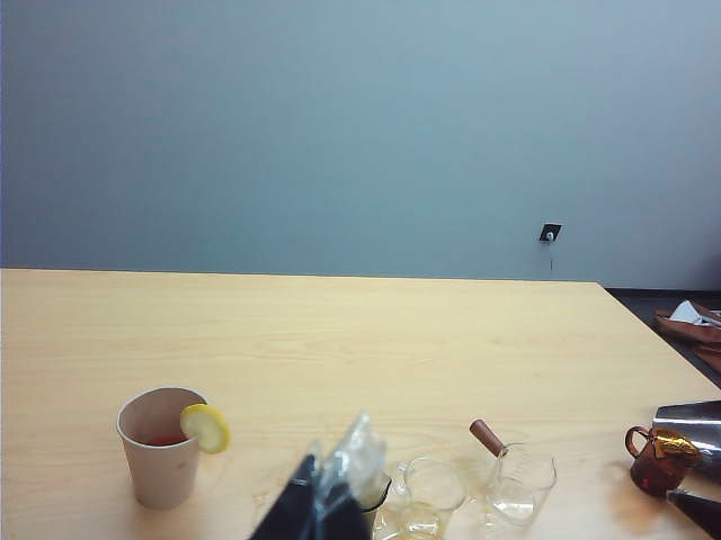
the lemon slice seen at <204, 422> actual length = 1.9 in.
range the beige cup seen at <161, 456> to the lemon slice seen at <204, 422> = 1.7 in.
